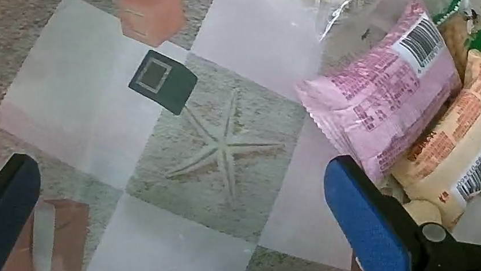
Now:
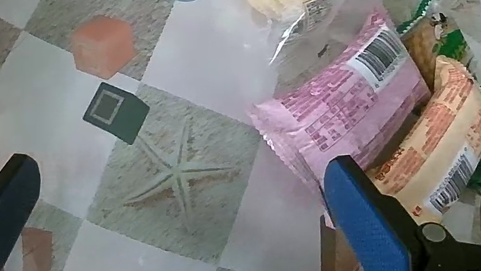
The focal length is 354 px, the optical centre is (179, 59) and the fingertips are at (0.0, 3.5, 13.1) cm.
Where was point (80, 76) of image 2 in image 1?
[126, 42]
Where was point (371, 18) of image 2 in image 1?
[410, 6]
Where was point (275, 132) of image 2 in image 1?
[323, 110]
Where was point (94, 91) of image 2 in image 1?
[142, 58]
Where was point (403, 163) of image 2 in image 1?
[434, 146]
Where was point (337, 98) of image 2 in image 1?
[384, 79]
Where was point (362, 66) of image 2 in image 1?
[406, 51]
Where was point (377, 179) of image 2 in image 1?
[409, 161]
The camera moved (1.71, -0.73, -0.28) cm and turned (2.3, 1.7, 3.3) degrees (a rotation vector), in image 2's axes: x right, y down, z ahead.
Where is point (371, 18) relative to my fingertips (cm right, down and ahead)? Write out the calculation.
Same point in image 1: (410, 6)
Lens distortion: too large to triangulate
Depth by eye ≈ 17.4 cm
Right of the camera ≈ 10.6 cm
Down from the camera ≈ -2.3 cm
From the fingertips = (right, down, depth) - fingertips = (10.6, -2.3, 17.4) - (0.0, 3.5, 13.1) = (10.6, -5.8, 4.3) cm
Is that point where the fingertips would close? no
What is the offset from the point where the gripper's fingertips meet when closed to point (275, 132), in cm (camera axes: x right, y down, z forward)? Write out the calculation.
Same point in image 1: (323, 110)
Lens distortion: too large to triangulate
Depth by eye ≈ 14.4 cm
Right of the camera ≈ 4.0 cm
Down from the camera ≈ 3.1 cm
From the fingertips = (right, down, depth) - fingertips = (4.0, 3.1, 14.4) - (0.0, 3.5, 13.1) = (4.0, -0.4, 1.3) cm
Is that point where the fingertips would close? maybe
